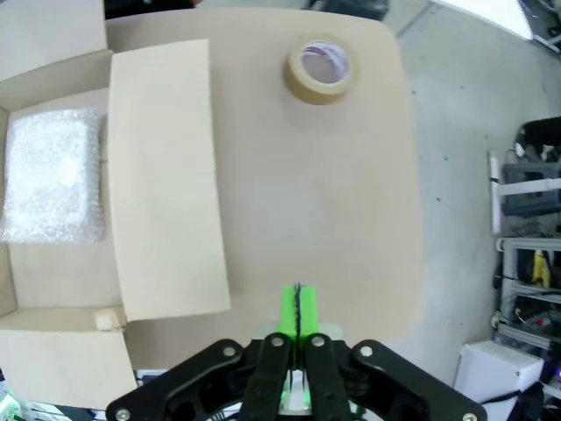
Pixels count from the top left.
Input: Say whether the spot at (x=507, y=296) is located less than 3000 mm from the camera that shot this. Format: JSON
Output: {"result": true}
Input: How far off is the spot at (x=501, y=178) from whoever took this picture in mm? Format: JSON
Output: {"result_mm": 1660}
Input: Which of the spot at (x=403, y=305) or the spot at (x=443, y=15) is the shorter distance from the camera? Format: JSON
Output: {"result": "spot at (x=403, y=305)"}
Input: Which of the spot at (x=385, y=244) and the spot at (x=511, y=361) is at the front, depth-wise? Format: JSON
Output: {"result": "spot at (x=385, y=244)"}
